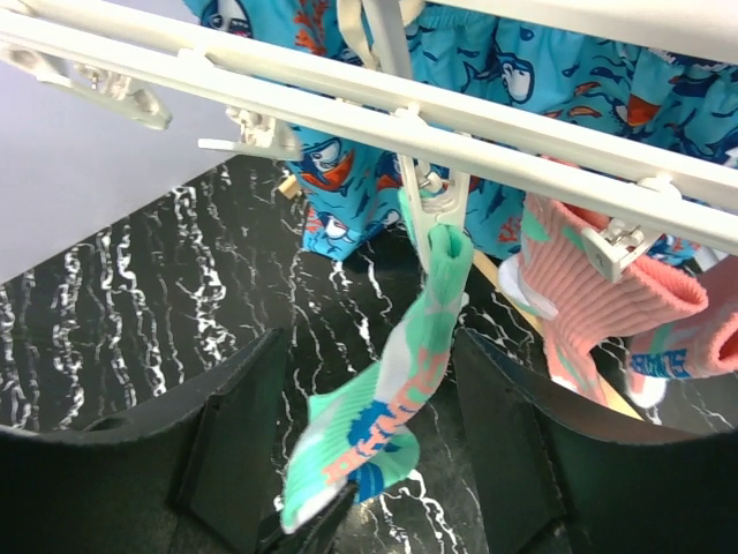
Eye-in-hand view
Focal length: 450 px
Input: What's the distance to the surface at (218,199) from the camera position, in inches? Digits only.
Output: 27.9
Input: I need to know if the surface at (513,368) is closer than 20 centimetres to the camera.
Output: Yep.
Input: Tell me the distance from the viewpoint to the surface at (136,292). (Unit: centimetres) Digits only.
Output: 71.3
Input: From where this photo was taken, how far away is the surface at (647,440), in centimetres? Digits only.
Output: 6.2
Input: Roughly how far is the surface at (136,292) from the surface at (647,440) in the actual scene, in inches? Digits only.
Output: 30.4
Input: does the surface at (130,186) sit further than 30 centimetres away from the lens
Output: Yep.
